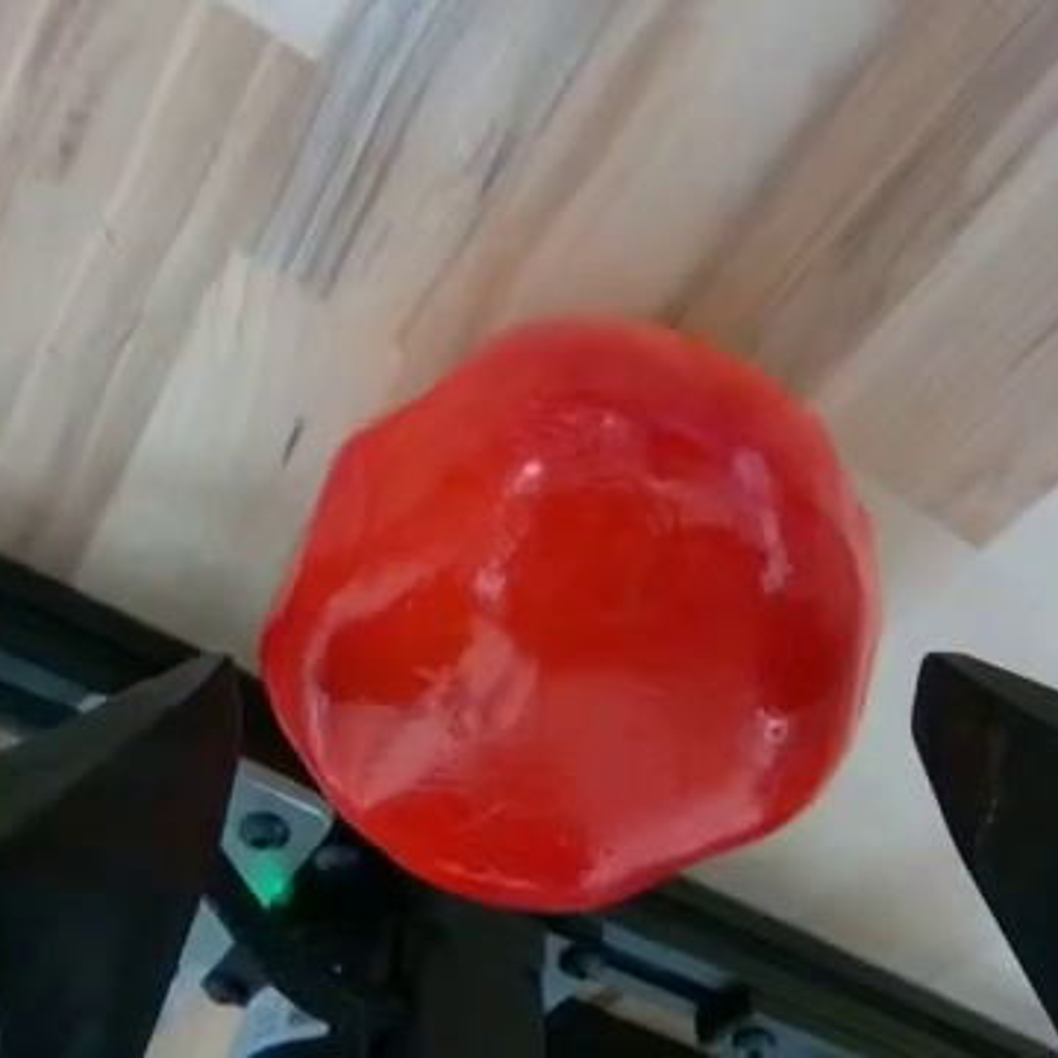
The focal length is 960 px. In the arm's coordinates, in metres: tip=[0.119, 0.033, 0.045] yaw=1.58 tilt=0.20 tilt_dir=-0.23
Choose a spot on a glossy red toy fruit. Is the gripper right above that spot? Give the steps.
Glossy red toy fruit: pixel (571, 621)
Going straight down, the gripper lands at: (579, 705)
Offset right in the picture ≈ -0.001 m
Offset up in the picture ≈ 0.013 m
Picture right, in the arm's axes = (cos(yaw), sin(yaw)) = (cos(1.58), sin(1.58)) = (-0.009, 1.000)
Picture up, in the arm's axes = (-sin(yaw), cos(yaw)) = (-1.000, -0.009)
Move = offset right × picture right + offset up × picture up = -0.001 × (-0.009, 1.000) + 0.013 × (-1.000, -0.009) = (-0.013, -0.001) m
Target = tip + move = (0.119, 0.033) + (-0.013, -0.001) = (0.106, 0.032) m
Distance to move = √((-0.013)² + (-0.001)²) = 0.013 m
Lined up (within 0.02 m)? 0.013 < 0.02, so yes
